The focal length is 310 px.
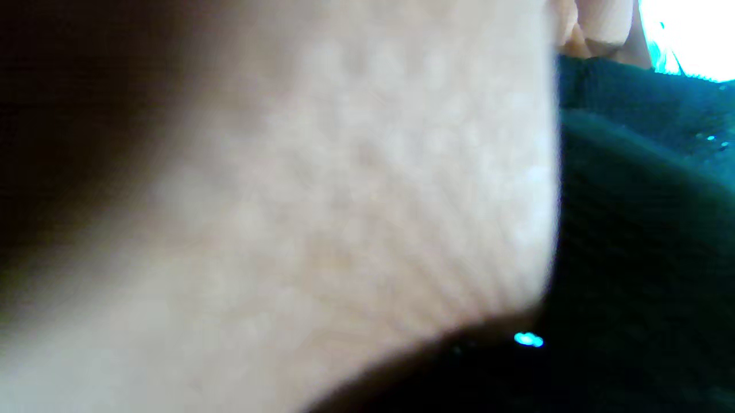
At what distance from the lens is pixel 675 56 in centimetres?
79.2

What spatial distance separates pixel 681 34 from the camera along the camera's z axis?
0.785 metres

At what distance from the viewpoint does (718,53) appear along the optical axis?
0.778m
